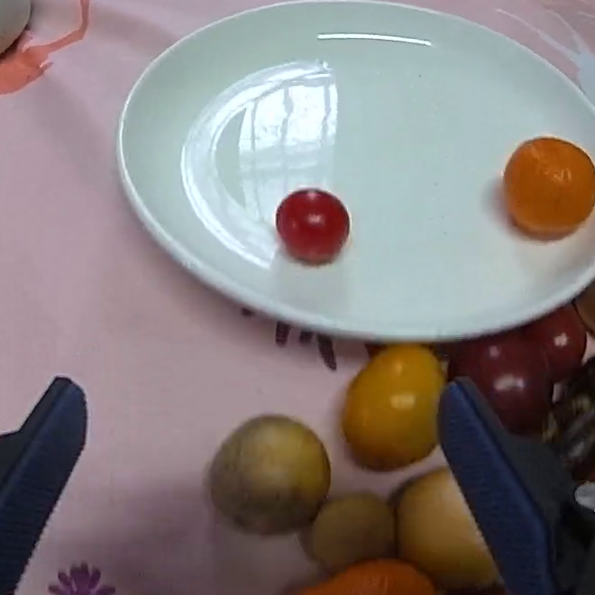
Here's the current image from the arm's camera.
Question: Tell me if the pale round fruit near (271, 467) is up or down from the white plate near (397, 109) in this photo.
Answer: down

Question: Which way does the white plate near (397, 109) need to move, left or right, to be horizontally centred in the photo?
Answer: left

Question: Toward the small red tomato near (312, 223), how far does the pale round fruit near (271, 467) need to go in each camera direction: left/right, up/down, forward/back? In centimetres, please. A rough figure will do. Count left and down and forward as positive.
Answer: -2, -8, 6

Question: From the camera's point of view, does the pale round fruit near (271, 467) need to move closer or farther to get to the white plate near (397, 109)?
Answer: farther

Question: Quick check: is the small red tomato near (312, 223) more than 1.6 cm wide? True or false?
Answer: True.

